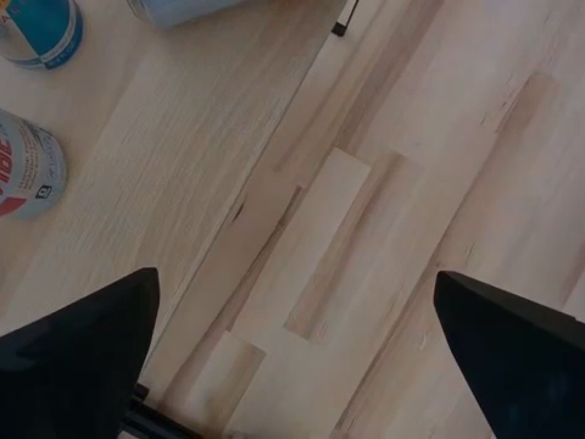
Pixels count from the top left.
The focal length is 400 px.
Suppose the arm on whichever side of the frame is closer handles the blue-topped can @ 29,29. Is that the right-side arm?
Answer:
no
Drag the blue-topped can @ 29,29 horizontally toward the nearest side edge of the frame. Which of its sides is at the back, right or left?
Answer:
right
